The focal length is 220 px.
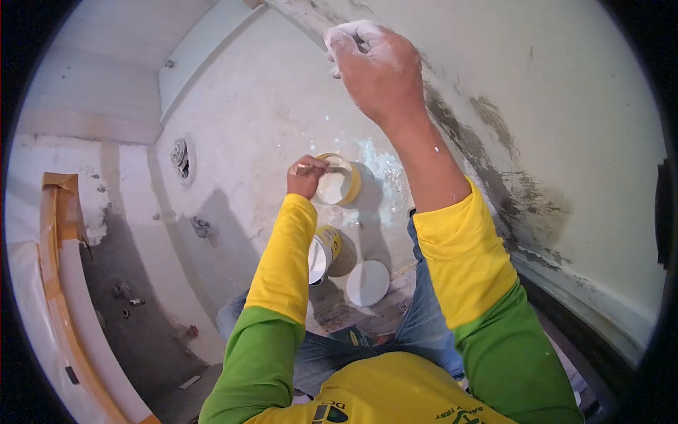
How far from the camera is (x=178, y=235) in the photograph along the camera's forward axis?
1.065 m

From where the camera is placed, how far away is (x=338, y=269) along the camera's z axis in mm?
853

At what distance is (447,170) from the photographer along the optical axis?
6.59 inches

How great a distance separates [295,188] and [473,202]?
0.339 meters

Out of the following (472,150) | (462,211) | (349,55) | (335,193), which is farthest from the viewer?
(335,193)

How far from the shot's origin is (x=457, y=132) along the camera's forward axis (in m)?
0.307

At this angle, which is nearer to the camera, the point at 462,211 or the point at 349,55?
the point at 349,55

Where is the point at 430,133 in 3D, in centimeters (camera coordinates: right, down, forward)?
(7.5, -6.7, 16.5)

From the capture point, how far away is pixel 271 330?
0.922ft

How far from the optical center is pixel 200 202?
1036 millimetres

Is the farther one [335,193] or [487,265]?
[335,193]

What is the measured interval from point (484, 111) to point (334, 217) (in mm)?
677

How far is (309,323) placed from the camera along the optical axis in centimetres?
77.8

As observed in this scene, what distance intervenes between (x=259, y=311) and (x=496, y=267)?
0.326 m

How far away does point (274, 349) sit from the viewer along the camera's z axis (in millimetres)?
251

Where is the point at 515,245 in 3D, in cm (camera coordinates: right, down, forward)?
(31.8, 5.7, 30.2)

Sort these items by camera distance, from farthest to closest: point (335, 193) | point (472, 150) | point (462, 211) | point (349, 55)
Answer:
point (335, 193) → point (472, 150) → point (462, 211) → point (349, 55)

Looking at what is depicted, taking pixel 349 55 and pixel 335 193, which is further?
pixel 335 193

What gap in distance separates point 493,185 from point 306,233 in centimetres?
35.6

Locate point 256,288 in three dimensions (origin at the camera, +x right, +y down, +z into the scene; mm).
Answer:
(-141, 126, 335)

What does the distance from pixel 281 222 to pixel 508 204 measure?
0.406 meters

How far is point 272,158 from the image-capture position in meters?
0.889

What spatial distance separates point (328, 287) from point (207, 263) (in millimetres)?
719
